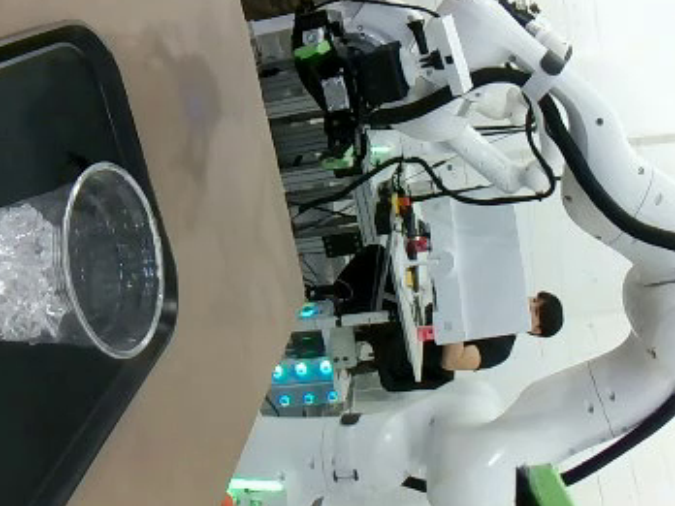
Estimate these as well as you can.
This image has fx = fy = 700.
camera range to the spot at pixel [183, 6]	26.9 in.
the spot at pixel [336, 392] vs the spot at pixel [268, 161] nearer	The spot at pixel [268, 161].
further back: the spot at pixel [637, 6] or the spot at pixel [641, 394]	The spot at pixel [637, 6].
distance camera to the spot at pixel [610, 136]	29.4 in.
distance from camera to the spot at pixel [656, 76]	149.6 in.
